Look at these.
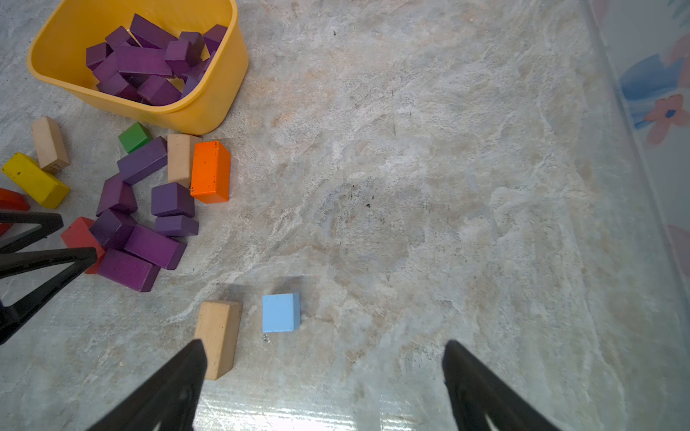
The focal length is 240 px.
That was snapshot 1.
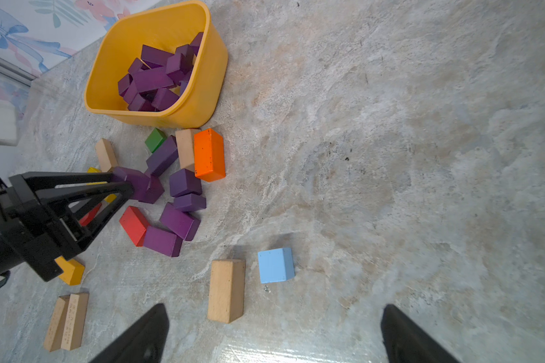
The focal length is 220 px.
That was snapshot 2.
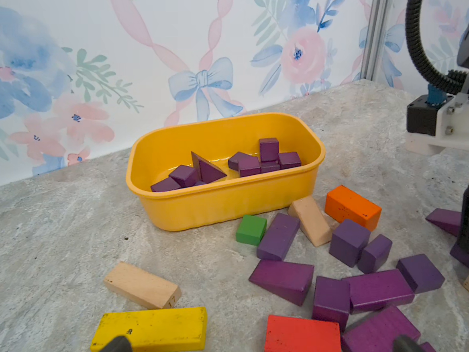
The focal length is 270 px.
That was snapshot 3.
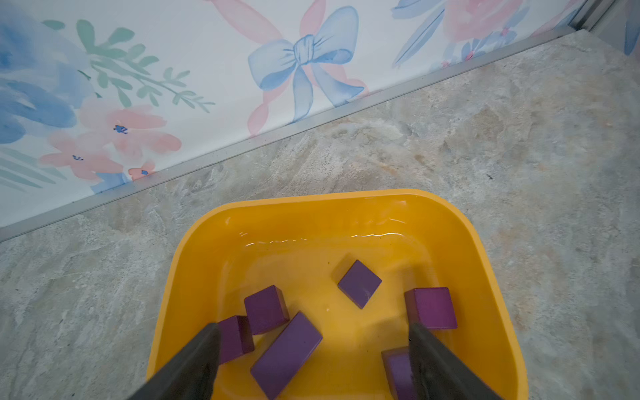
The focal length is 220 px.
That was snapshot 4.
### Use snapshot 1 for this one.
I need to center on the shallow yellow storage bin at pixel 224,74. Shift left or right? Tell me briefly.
Hmm, left.

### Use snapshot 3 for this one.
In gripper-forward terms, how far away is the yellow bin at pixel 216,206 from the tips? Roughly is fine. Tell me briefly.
Around 211 mm to go.

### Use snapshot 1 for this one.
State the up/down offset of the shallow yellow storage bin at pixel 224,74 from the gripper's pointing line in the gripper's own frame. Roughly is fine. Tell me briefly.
Estimate: 99 mm up.

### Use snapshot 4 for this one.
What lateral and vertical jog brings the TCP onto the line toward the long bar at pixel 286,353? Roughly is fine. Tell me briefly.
Just 24 mm to the left and 99 mm down.

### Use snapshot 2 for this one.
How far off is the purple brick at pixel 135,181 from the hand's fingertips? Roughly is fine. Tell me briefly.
Approximately 327 mm.

